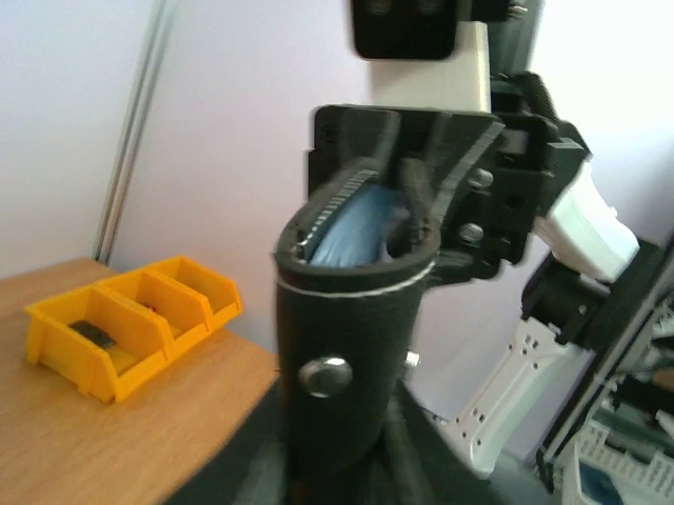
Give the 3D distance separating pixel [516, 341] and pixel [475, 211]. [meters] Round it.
Roughly 0.36 meters.
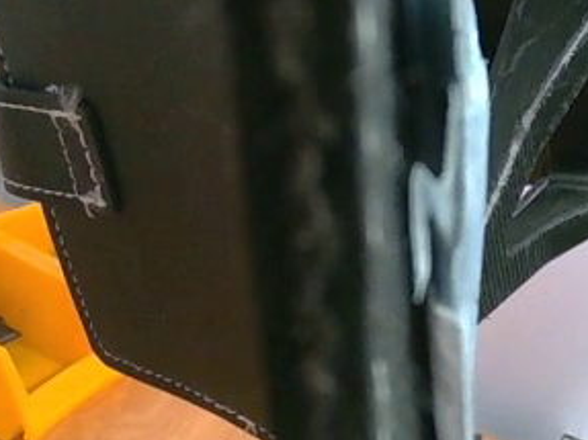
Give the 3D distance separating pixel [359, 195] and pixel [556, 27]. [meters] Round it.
Roughly 0.10 meters.
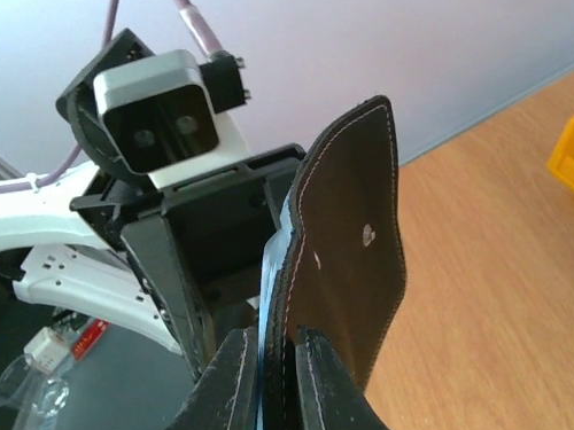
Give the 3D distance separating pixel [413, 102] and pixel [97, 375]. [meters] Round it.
Roughly 0.72 meters.
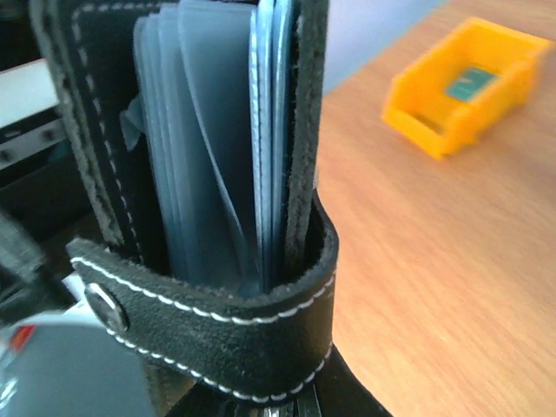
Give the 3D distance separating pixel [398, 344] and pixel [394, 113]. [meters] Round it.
Roughly 0.32 meters.
